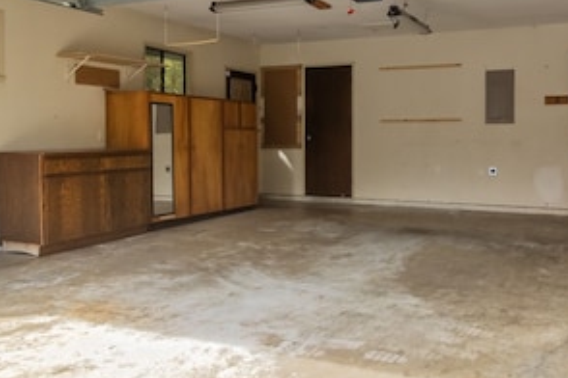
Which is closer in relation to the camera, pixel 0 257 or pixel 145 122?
pixel 0 257

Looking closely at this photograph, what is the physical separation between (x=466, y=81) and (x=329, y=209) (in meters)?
2.78

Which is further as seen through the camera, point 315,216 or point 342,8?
point 315,216

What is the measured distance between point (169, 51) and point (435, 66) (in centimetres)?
383

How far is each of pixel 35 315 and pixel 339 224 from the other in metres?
4.09

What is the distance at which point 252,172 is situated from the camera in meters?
8.67

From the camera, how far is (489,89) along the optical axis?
7.93 m

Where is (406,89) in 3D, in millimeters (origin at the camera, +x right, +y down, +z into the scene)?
(1909, -1542, 8591)

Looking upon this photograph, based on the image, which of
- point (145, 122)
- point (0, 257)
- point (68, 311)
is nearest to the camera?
point (68, 311)

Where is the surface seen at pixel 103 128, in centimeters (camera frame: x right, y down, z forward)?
(-206, -73, 695)

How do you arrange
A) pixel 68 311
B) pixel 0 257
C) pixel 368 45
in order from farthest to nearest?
pixel 368 45 > pixel 0 257 > pixel 68 311

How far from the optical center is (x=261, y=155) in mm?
10032

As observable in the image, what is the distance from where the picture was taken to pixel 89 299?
416 cm

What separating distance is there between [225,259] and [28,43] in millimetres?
3029

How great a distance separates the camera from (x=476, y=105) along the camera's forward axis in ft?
26.4

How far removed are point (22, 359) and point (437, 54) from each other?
6.90 metres

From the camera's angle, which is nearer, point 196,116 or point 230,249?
point 230,249

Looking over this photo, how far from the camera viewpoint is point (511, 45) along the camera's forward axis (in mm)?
7699

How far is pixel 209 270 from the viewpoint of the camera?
4932 mm

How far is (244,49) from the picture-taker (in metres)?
9.28

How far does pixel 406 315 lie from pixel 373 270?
122cm

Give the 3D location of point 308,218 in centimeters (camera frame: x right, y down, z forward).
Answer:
(36, 38, 776)

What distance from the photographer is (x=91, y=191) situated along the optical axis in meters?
6.08
